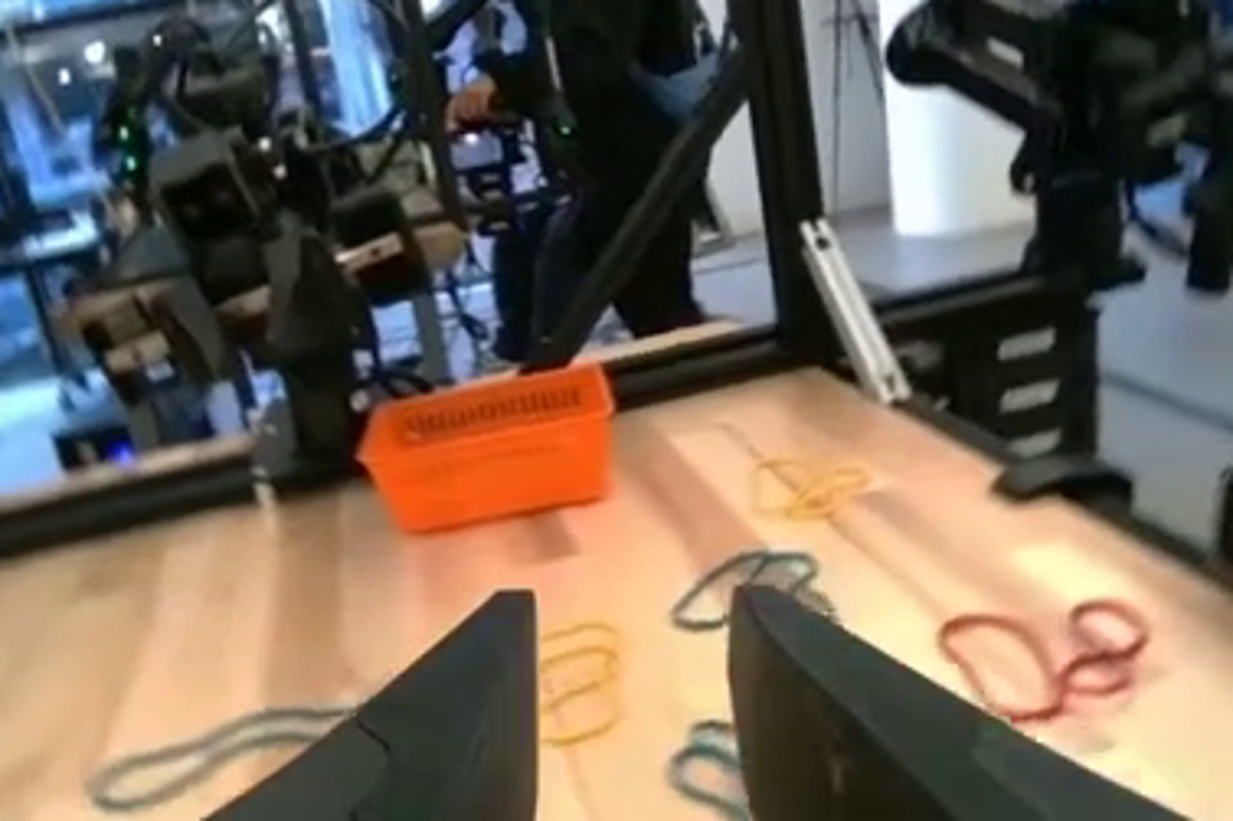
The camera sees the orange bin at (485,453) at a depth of 62 cm.
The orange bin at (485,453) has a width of 14 cm.
